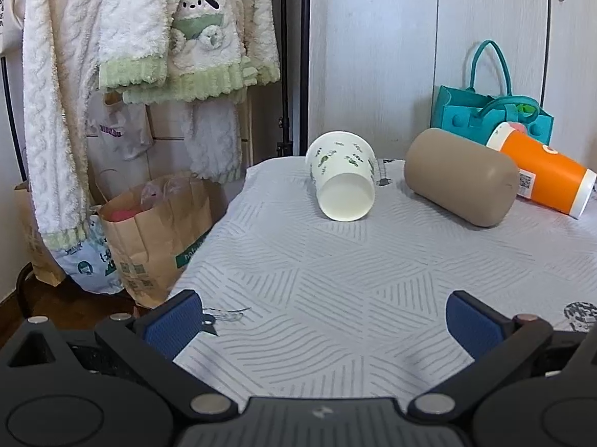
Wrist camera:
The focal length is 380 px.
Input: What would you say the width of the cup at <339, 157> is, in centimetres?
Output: approx. 6.0 cm
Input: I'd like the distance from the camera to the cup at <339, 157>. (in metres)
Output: approx. 0.357 m
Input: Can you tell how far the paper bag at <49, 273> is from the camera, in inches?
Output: approx. 40.4 in
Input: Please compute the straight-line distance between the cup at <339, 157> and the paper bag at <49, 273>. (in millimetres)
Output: approx. 1165 mm
